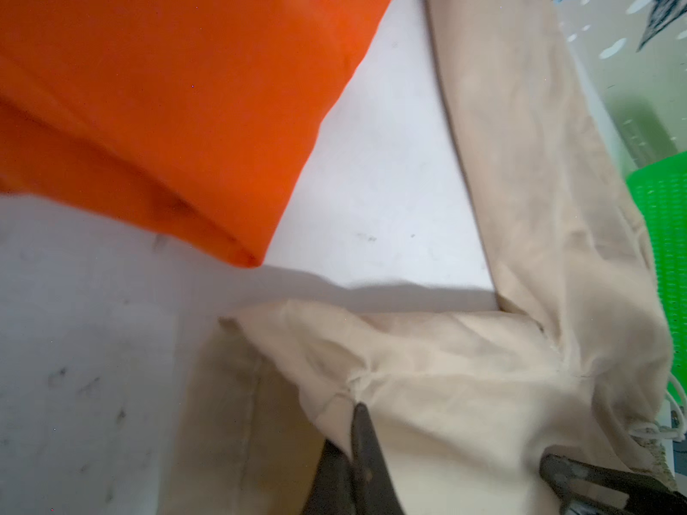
The depth gap between the surface at [80, 388] and the farther beige shorts near [518, 223] is ten centimetres.
The orange shorts near [139, 112] sit six centimetres from the camera.
Of the surface at [310, 97] and the surface at [516, 142], the one with the larger depth is the surface at [516, 142].
